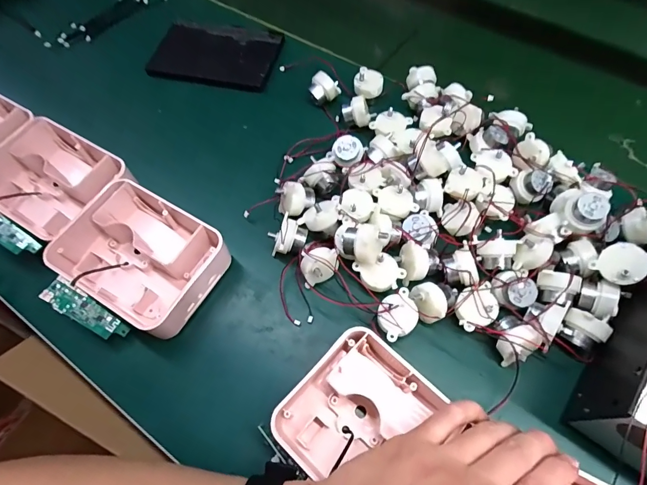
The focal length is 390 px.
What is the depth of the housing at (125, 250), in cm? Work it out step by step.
Edge pixels: (80, 213), (205, 299)
Physical span ~ 13.4 cm
Span in the image = sqrt((205 - 80)**2 + (299 - 213)**2) = 152 px
Depth = focal length * physical span / span in the image = 390 * 13.4 / 152 = 34.4 cm
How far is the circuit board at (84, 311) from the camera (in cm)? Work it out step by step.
Edge pixels: (50, 284), (124, 336)
Physical span ~ 7.4 cm
Span in the image = sqrt((124 - 50)**2 + (336 - 284)**2) = 90 px
Depth = focal length * physical span / span in the image = 390 * 7.4 / 90 = 32.1 cm
